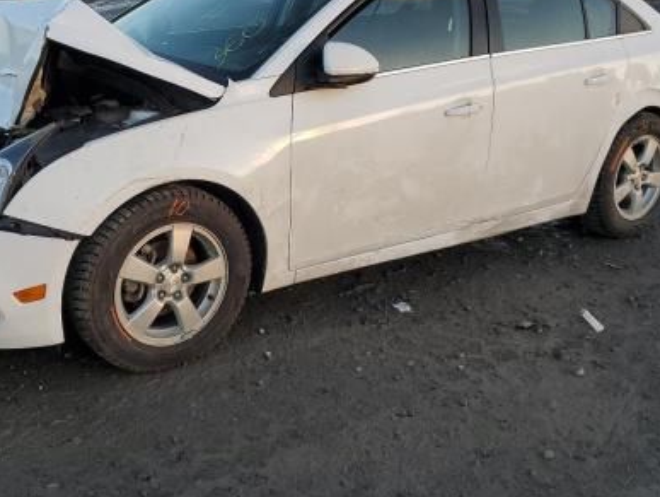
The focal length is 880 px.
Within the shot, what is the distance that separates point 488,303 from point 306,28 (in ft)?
5.35

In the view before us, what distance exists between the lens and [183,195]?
339 centimetres

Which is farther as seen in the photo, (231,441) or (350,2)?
(350,2)

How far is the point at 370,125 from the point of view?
3812 millimetres

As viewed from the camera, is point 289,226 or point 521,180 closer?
point 289,226

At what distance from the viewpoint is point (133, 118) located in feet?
11.0

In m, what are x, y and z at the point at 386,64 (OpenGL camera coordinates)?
(0.25, 0.83, -3.96)

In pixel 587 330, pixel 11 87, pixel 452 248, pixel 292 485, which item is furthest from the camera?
pixel 452 248

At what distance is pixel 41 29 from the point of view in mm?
3290

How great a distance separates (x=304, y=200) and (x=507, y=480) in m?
1.36

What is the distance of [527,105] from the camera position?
439cm

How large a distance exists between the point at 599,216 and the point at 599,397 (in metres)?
1.79

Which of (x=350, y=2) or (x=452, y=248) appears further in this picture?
(x=452, y=248)

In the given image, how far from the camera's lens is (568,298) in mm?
4545

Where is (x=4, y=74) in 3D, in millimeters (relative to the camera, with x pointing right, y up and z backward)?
(-1361, 726, -3564)

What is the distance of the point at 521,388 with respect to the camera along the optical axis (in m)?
3.64

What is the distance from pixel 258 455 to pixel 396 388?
73 cm

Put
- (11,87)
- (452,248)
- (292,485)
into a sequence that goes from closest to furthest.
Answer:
(292,485) < (11,87) < (452,248)

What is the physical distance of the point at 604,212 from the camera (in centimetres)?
514

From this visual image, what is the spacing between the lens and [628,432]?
3.38 m

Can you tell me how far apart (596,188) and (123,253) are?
2905 millimetres

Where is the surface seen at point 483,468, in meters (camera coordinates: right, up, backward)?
(0.52, -0.75, -3.10)

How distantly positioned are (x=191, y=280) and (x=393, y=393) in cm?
91
